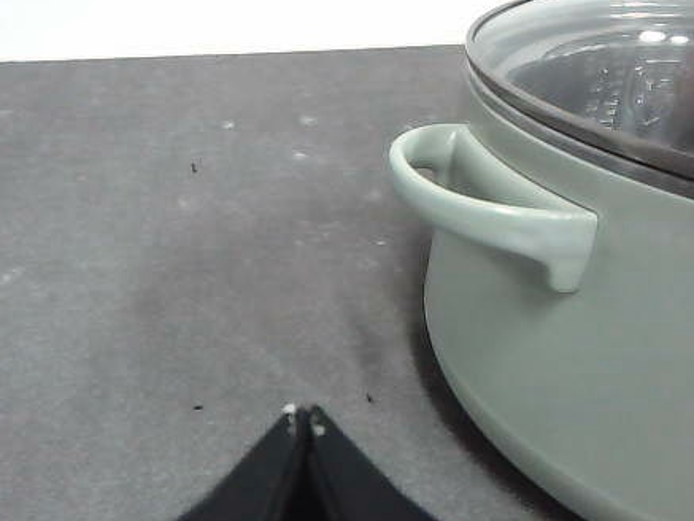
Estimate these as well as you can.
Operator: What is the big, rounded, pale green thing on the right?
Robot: It's a pot with a side handle.
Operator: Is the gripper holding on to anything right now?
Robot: No, the gripper isn't holding or touching anything that can be seen.
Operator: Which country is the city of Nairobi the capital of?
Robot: Nairobi is the capital of Kenya.
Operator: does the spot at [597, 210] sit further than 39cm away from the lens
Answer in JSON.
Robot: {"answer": false}
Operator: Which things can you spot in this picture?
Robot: A lidded pot, a grey surface and dark gripper tips
